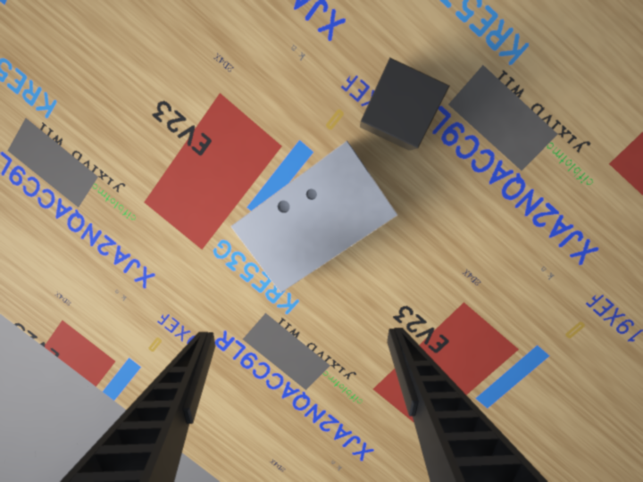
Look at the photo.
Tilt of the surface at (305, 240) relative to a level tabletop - 0 deg
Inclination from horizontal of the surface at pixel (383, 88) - 0 deg
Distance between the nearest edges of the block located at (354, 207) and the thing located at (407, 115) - 1 cm
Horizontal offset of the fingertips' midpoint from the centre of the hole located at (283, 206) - 4 cm
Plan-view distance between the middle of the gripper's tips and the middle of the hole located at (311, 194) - 5 cm
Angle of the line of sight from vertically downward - 13 deg
